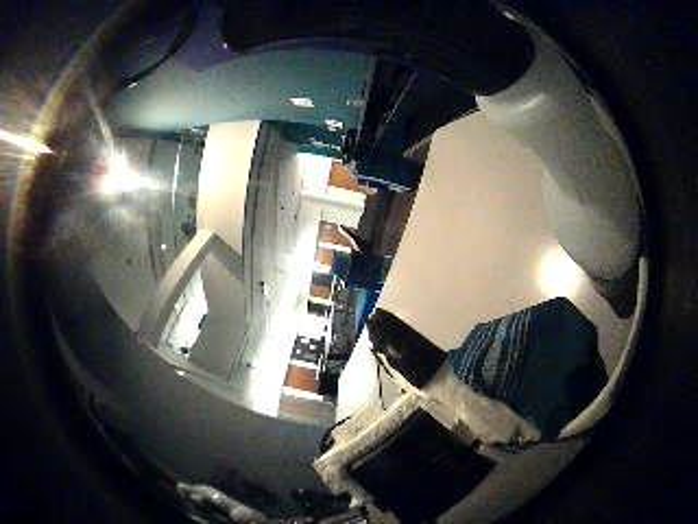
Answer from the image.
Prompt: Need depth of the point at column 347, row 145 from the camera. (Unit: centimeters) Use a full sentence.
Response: The camera is separated from the point at column 347, row 145 by 225.8 cm.

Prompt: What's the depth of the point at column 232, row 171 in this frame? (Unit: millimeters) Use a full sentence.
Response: Seen from the camera, the point at column 232, row 171 lies at a depth of 2893 mm.

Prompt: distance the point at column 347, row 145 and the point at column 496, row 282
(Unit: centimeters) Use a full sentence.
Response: Measured in 3D, the distance from the point at column 347, row 145 to the point at column 496, row 282 is 275.1 cm.

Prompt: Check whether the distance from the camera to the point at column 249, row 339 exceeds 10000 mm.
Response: No.

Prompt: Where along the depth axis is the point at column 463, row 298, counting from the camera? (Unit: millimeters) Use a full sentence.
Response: The depth of the point at column 463, row 298 is 260 mm.

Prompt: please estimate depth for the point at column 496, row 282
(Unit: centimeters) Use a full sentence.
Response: The z-distance from the camera to the point at column 496, row 282 is 19.4 cm.

